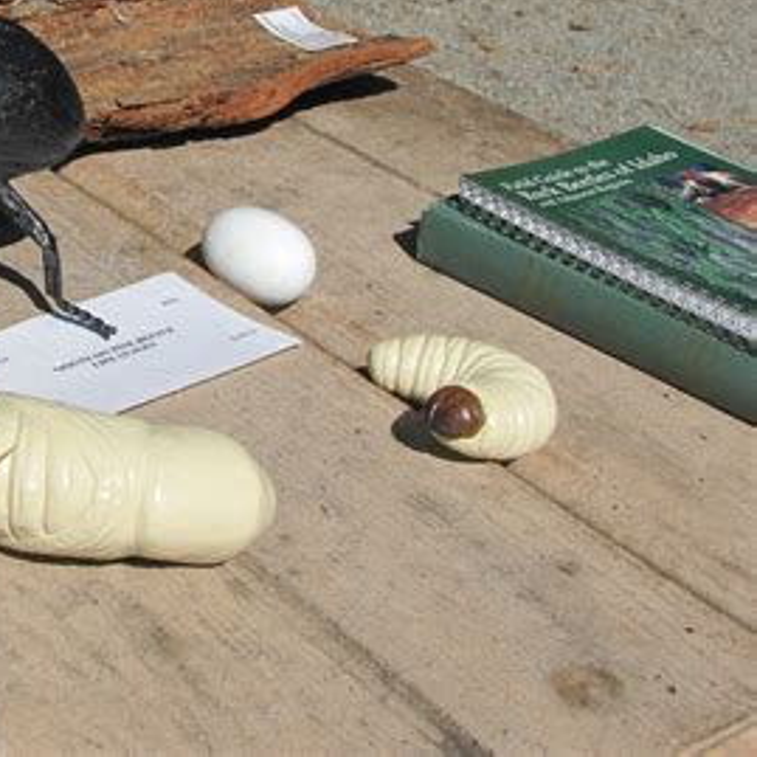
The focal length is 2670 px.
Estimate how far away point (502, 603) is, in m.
1.014
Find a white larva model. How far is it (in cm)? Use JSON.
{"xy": [91, 482], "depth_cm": 98.2}
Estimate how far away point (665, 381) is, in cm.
117.2
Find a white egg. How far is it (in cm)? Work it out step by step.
Position in the image: (260, 254)
Endpoints: (209, 226), (310, 282)
Span in pixels = √((310 - 209)² + (282 - 226)²) = 115 px
True span ≈ 5.2 cm
Distance = focal length · true span / span in pixels = 2670 · 5.2 / 115 = 120.7 cm
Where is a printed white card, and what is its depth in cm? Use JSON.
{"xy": [125, 358], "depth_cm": 115.1}
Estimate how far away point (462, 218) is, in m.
1.245
